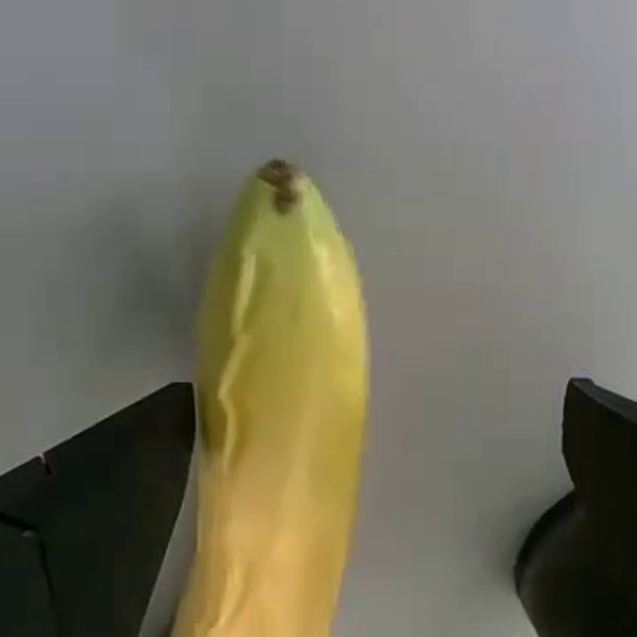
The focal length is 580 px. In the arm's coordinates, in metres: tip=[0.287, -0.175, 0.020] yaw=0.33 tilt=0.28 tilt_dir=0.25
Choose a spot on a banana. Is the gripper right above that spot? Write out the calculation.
Banana: at (278, 407)
Going straight down, the gripper lands at: (351, 353)
Error right in the image ≈ -0.023 m
Error up in the image ≈ 0.008 m, after correcting for the viewing angle (in raw pixels, the point is below the landing spot)
Image right, in the arm's axes = (cos(yaw), sin(yaw)) = (cos(0.33), sin(0.33)) = (0.946, 0.324)
Image up, in the arm's axes = (-sin(yaw), cos(yaw)) = (-0.324, 0.946)
Move = error right × image right + error up × image up = -0.023 × (0.946, 0.324) + 0.008 × (-0.324, 0.946) = (-0.024, 0.000) m
Target = tip + move = (0.287, -0.175) + (-0.024, 0.000) = (0.263, -0.175) m
Length of the move = √((-0.024)² + 0.000²) = 0.024 m
Lined up (within 0.02 m)? 0.024 ≥ 0.02, so no
